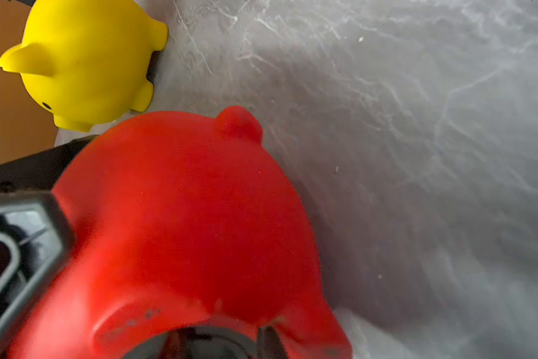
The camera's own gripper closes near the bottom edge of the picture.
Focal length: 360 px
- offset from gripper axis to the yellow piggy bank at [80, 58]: Left 11 cm, then up 2 cm.
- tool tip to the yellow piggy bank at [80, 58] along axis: 20 cm.
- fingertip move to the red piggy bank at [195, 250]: Left 1 cm, then up 3 cm, then forward 1 cm.
